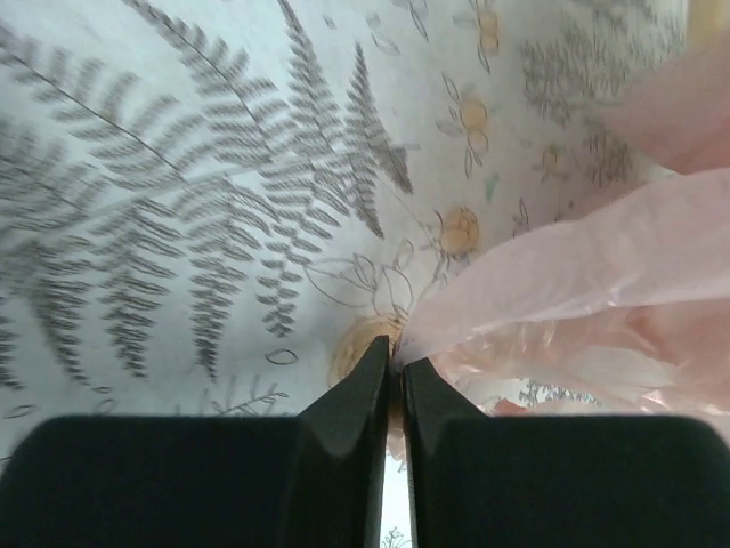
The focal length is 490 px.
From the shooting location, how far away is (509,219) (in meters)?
0.189

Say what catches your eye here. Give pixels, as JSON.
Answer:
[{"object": "film", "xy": [716, 274]}]

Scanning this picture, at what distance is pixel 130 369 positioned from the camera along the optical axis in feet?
0.424

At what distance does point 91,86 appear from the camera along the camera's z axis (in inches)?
4.89

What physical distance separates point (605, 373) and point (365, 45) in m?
0.140

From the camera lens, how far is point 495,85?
0.604 feet

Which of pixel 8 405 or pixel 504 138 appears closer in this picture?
pixel 8 405

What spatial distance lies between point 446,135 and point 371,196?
39 millimetres

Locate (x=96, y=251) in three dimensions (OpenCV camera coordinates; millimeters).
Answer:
(-66, -5, 125)

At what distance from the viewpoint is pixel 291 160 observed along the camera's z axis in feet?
0.485

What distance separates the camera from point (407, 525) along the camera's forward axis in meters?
0.170

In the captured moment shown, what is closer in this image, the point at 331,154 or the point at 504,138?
the point at 331,154

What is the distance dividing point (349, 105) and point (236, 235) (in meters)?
0.055

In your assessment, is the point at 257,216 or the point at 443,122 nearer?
the point at 257,216

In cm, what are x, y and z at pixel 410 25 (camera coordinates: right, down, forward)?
(1.6, -8.4, 16.6)

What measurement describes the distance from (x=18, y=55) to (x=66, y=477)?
121 mm

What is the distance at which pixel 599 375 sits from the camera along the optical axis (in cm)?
17.1

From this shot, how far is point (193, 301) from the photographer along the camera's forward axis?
136 millimetres
